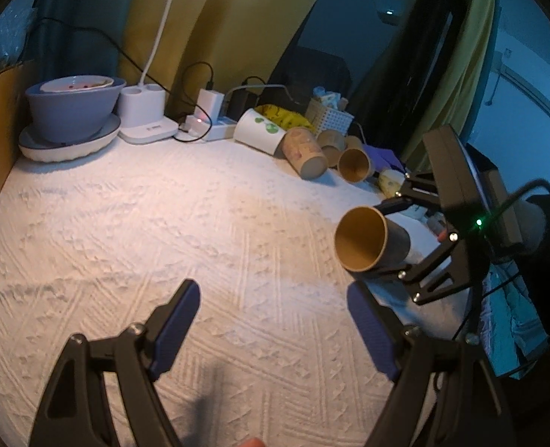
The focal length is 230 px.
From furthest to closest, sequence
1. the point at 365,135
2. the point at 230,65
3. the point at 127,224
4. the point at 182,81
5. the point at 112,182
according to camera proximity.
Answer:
the point at 365,135 > the point at 230,65 > the point at 182,81 > the point at 112,182 > the point at 127,224

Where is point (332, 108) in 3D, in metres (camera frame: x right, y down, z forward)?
(0.149, -0.295, 0.523)

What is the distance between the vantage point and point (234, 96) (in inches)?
16.13

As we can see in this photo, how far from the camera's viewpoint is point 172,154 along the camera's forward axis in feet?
0.979

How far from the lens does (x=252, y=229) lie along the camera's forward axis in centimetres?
23.7

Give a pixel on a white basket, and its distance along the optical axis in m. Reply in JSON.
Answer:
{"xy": [329, 115], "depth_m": 0.514}

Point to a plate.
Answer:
[67, 152]

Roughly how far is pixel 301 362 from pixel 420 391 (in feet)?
0.373

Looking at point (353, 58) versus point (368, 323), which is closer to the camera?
point (368, 323)

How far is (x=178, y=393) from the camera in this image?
0.096 metres

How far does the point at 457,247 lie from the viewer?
0.515 ft

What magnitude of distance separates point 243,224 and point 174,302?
153mm

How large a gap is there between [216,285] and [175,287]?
32 mm

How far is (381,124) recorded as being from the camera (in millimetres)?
1042

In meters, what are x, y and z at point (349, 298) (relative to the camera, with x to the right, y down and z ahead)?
(0.040, 0.041, 0.114)

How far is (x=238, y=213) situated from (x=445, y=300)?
0.326m

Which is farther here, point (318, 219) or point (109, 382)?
point (318, 219)

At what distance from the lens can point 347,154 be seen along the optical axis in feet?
1.466

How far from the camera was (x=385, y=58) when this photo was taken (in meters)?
0.866
